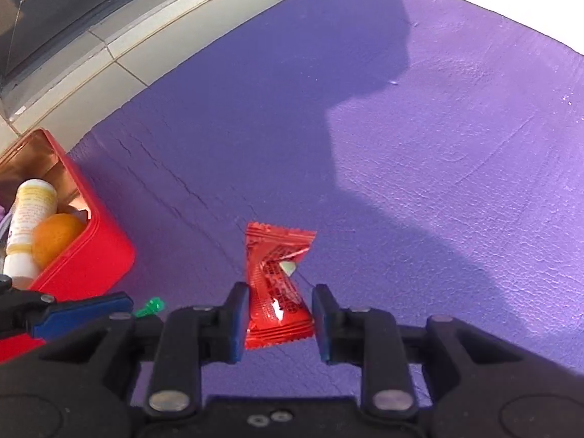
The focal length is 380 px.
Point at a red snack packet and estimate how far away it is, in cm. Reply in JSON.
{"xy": [278, 283], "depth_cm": 14.0}
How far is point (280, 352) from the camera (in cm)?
24.1
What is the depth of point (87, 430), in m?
0.04
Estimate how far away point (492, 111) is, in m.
0.32
